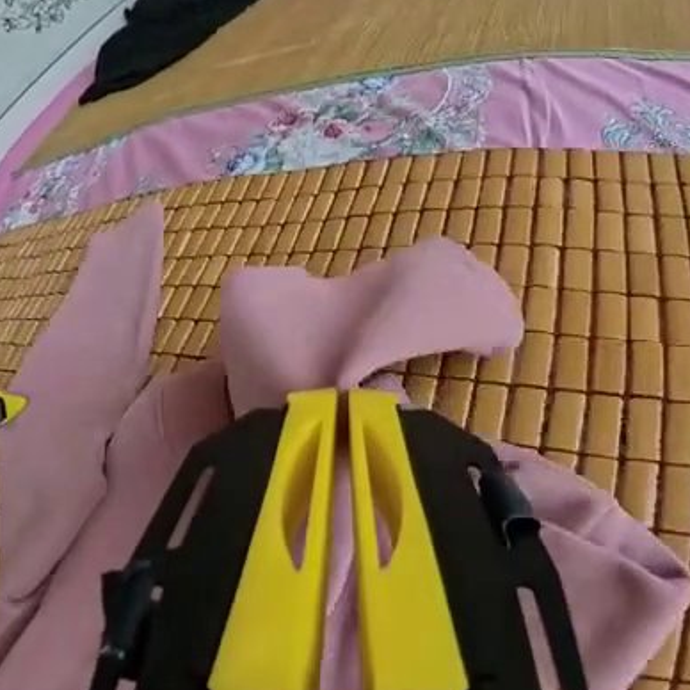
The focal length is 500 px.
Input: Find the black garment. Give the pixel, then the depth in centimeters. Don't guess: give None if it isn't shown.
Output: (175, 9), 108.5cm
